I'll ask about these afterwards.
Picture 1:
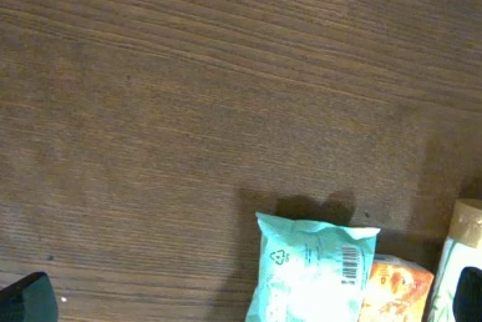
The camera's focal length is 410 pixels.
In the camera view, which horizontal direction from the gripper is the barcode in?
Right
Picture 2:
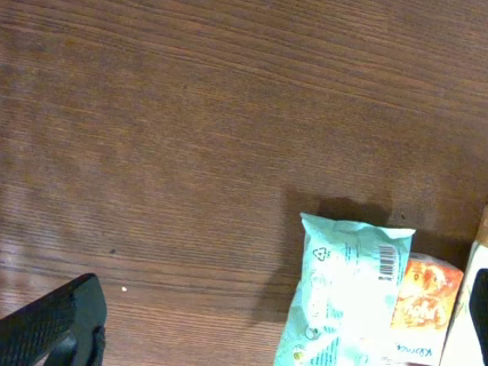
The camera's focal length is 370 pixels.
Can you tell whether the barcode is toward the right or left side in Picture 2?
Right
